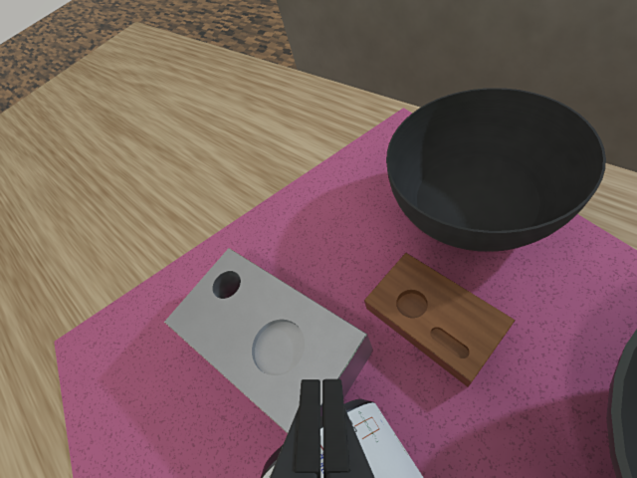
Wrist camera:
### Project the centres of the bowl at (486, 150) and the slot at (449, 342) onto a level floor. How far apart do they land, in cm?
11.5

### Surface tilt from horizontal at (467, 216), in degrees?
0

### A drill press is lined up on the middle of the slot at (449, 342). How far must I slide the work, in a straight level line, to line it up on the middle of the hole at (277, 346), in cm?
9.7

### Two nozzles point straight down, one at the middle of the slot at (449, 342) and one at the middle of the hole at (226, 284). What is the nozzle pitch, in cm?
14.3

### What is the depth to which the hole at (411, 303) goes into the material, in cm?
0.6

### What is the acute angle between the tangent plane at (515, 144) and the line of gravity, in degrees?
34

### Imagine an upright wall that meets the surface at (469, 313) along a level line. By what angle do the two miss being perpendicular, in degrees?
0

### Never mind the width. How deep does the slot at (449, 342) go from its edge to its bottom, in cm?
0.3

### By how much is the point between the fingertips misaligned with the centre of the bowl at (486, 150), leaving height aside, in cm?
17.5

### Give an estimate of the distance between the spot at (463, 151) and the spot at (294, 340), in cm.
20.0

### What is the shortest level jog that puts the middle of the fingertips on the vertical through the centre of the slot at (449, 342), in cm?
6.7

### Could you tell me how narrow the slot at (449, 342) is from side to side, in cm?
0.8

